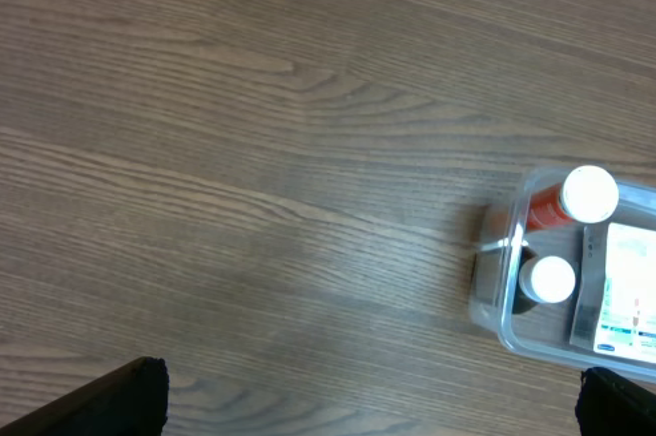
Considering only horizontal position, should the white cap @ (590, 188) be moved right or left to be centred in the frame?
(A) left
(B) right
A
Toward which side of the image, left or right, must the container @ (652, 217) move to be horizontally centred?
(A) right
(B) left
B
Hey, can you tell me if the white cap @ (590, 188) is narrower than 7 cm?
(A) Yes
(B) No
A
